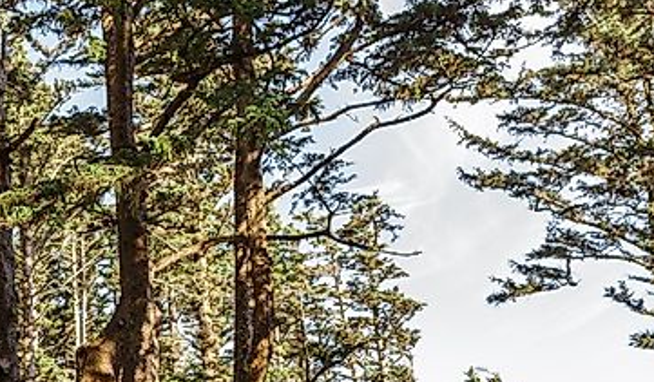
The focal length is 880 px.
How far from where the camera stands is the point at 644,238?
25.1 meters

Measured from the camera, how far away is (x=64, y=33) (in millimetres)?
14820

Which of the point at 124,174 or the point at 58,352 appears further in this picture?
the point at 58,352

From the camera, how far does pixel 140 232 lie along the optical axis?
464 inches

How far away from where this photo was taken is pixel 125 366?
38.8 feet

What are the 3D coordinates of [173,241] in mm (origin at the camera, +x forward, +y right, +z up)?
(21371, -3806, -1249)

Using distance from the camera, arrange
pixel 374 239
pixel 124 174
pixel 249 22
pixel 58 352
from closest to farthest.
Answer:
pixel 124 174, pixel 249 22, pixel 374 239, pixel 58 352

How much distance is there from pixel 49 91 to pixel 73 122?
1162 centimetres

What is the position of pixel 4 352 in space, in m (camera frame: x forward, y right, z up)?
(11.73, -4.48, -2.25)

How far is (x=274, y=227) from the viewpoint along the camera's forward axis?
2558 cm

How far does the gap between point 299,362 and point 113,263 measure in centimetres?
947

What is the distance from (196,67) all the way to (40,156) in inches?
345

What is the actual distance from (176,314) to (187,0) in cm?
2751

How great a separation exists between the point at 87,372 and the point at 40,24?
571 cm

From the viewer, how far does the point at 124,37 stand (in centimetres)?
1240

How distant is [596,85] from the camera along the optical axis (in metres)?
24.7

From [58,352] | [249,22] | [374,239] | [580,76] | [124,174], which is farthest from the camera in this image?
[58,352]

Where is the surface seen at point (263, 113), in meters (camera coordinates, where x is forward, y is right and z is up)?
(10.61, -0.78, 0.93)

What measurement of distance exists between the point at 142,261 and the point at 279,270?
1769cm

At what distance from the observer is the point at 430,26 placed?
1267 centimetres

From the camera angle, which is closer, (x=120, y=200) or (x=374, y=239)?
(x=120, y=200)

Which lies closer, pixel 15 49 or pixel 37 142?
pixel 37 142

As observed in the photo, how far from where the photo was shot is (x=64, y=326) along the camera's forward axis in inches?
1453
